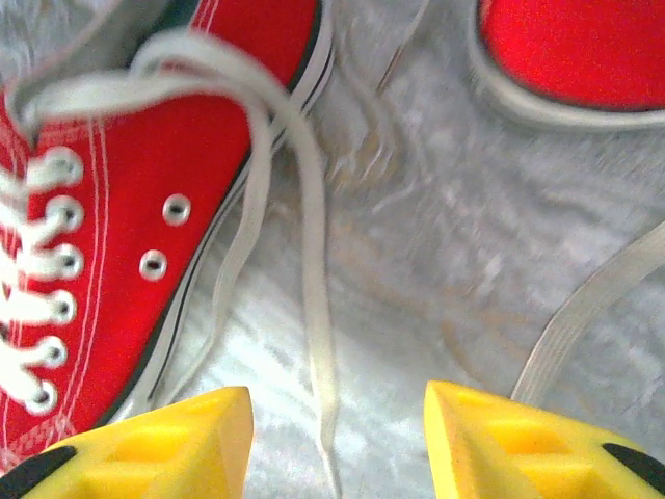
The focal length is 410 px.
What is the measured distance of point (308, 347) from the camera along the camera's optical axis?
0.524 ft

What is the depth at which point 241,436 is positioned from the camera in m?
0.09

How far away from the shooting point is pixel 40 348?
0.13 metres

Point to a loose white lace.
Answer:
[312,313]

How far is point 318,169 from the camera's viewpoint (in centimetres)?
16.5

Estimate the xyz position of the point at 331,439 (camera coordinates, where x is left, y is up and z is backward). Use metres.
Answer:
(0.001, -0.073, -0.155)

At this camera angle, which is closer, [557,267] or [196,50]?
[196,50]

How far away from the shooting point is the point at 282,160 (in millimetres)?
168

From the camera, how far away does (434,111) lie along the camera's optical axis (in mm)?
160

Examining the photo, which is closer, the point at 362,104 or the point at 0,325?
the point at 0,325

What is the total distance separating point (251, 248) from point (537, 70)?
4.66 inches

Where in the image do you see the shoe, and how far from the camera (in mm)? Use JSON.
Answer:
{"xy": [124, 208], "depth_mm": 129}

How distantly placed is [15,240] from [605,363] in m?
0.20

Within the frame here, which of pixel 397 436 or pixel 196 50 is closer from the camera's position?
pixel 196 50

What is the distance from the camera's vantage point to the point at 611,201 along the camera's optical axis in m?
0.15

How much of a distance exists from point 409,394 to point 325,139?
10.5cm

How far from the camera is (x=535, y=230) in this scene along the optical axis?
15.0 centimetres

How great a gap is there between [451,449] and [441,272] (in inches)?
3.39

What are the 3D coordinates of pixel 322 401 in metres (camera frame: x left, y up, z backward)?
(0.004, -0.059, -0.157)
